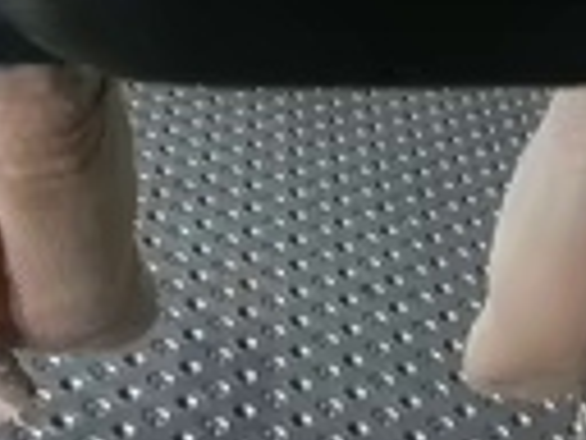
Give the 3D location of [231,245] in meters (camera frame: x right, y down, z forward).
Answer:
(-0.025, 0.010, 0.569)

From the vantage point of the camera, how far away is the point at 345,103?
706 mm

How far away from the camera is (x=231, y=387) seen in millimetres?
486

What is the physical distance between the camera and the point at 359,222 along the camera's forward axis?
0.606m

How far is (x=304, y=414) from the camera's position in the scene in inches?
18.99

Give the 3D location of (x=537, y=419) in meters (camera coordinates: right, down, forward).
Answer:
(0.089, 0.073, 0.511)

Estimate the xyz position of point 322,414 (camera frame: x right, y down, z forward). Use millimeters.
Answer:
(10, 68, 484)

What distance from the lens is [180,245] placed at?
0.560m

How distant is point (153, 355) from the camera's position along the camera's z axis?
0.491 meters

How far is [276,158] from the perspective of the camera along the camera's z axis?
64.1 cm

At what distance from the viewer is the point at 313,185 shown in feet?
2.058

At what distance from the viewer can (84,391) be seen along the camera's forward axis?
46.8 cm
